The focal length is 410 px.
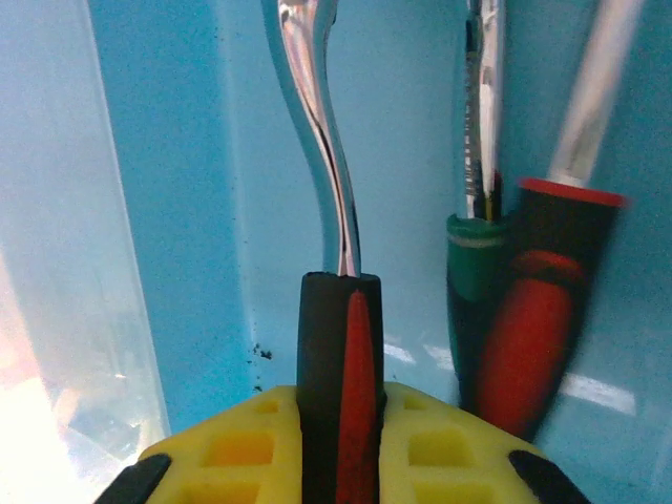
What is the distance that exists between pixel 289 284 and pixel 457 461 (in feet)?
0.299

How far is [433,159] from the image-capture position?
10.8cm

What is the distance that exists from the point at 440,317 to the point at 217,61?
4.22 inches

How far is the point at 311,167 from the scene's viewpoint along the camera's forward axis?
125 millimetres

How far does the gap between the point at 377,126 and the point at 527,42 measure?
0.132 ft

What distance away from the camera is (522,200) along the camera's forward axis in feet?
0.291

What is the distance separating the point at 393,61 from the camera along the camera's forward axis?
10.6 centimetres

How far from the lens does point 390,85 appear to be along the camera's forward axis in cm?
10.8

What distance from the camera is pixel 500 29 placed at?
0.087 meters

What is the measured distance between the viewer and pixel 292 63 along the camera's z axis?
3.09 inches

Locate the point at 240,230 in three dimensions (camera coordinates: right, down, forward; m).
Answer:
(-0.034, -0.009, 0.154)

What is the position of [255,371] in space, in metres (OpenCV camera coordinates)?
(-0.032, 0.050, 0.175)

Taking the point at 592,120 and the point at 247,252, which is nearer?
the point at 592,120

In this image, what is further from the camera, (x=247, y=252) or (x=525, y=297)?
(x=247, y=252)

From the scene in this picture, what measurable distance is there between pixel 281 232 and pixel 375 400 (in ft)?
0.260

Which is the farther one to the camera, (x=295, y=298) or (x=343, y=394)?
(x=295, y=298)

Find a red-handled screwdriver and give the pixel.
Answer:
(530, 336)

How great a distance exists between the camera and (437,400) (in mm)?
80
